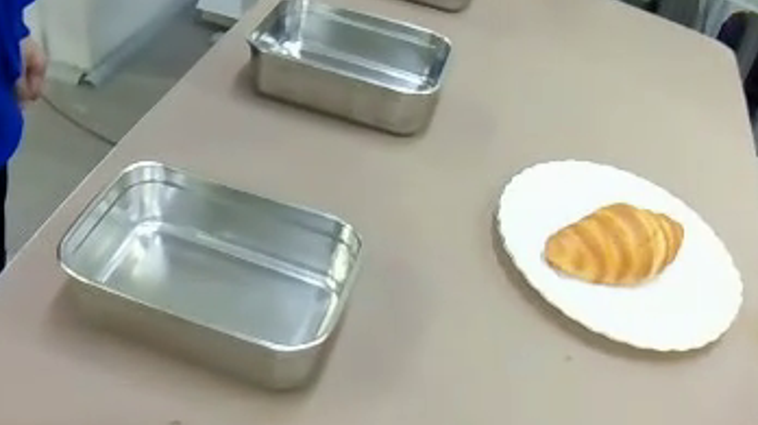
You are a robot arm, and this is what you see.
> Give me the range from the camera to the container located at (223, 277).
In camera coordinates, the container located at (223, 277) has a depth of 56.4 centimeters.
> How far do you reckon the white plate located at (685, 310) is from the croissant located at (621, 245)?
The white plate located at (685, 310) and the croissant located at (621, 245) sit about 7.7 centimeters from each other.
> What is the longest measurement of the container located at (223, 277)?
The span of the container located at (223, 277) along its longest direction is 19.2 centimeters.
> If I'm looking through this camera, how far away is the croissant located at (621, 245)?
The distance from the camera to the croissant located at (621, 245) is 59.9 centimeters.
